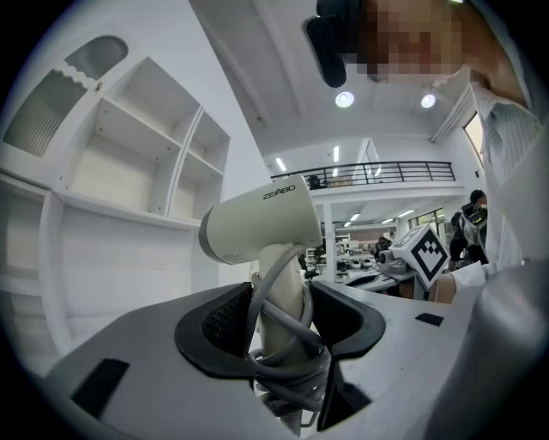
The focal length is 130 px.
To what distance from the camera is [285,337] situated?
8.0 cm

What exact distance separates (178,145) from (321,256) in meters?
5.214

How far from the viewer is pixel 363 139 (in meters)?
4.116

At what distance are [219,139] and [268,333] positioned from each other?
1.032 m

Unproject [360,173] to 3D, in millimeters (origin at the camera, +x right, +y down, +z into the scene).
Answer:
(2802, -1564, 3844)

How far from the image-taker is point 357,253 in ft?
12.175

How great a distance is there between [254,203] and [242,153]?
1.519 meters

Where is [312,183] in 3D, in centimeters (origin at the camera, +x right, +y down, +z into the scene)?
(118.3, -122.5, 428.4)

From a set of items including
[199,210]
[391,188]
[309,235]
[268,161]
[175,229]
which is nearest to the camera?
[309,235]

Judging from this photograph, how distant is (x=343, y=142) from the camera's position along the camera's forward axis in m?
4.304

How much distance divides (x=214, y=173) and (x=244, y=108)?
474.2 centimetres

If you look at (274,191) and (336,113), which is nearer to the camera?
(274,191)

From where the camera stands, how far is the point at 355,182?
387.8 centimetres

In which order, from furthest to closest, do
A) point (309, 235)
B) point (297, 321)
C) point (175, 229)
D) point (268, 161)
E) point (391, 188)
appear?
point (268, 161), point (391, 188), point (175, 229), point (309, 235), point (297, 321)

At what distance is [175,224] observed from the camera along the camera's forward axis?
0.489m

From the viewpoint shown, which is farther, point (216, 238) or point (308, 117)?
point (308, 117)

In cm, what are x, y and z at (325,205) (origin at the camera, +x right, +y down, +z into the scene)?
(148.0, -41.7, 390.7)

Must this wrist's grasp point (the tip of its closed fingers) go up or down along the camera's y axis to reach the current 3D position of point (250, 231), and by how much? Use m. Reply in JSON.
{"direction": "up", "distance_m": 0.043}

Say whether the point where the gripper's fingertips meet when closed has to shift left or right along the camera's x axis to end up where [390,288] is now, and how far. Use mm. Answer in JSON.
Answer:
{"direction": "right", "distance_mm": 149}

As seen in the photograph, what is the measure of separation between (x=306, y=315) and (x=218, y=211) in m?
0.119

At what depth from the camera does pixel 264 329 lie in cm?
8.5

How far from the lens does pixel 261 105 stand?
3530 millimetres

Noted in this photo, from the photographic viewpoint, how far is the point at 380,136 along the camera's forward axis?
12.175 feet

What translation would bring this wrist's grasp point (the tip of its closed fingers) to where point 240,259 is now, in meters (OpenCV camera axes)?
(-0.044, -0.015, 0.008)

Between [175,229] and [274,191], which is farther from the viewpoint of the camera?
[175,229]

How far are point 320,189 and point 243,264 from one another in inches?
137.02

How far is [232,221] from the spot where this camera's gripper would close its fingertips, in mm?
71
